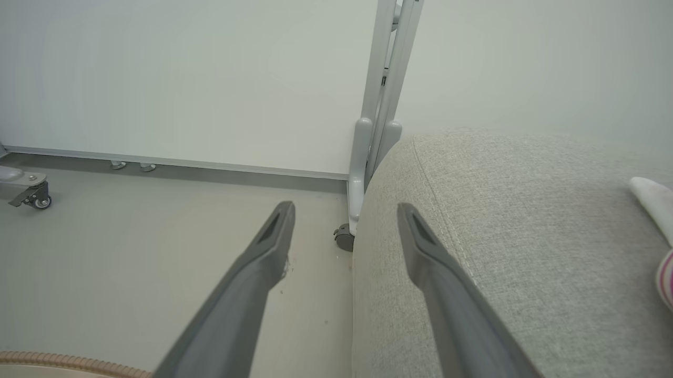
Question: What is the depth value of the seat seen at 526,220?
(a) 112 millimetres (b) 443 millimetres (c) 280 millimetres (d) 177 millimetres
Answer: (d) 177 millimetres

Question: Tell me the distance from the viewpoint to the surface at 329,143.
(a) 626 millimetres (b) 348 millimetres
Answer: (a) 626 millimetres

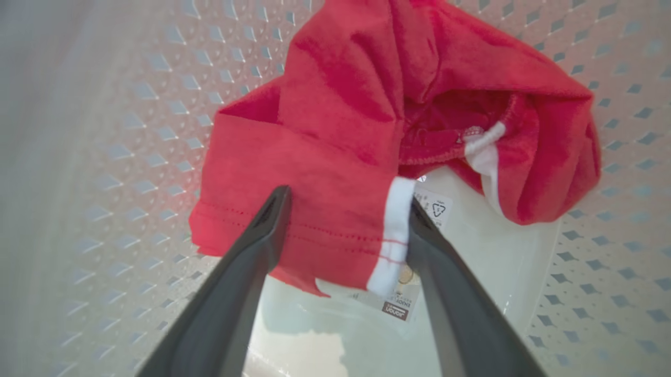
Question: What is the depth value of the surface at 489,46?
(a) 124 millimetres (b) 28 millimetres (c) 261 millimetres (d) 59 millimetres
Answer: (a) 124 millimetres

Question: Tell me the distance from the viewpoint to the surface at 556,177.
(a) 28 millimetres (b) 13 millimetres (c) 62 millimetres (d) 136 millimetres
Answer: (d) 136 millimetres

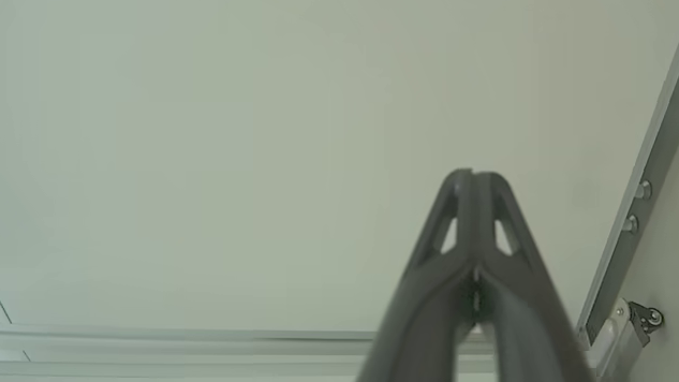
Question: What is the depth value of the surface at 600,106?
(a) 1702 millimetres (b) 2531 millimetres (c) 770 millimetres (d) 1145 millimetres
Answer: (c) 770 millimetres

Question: Tell me the distance from the viewpoint to the surface at 248,308.
(a) 578 millimetres (b) 1121 millimetres (c) 2175 millimetres (d) 298 millimetres
Answer: (b) 1121 millimetres

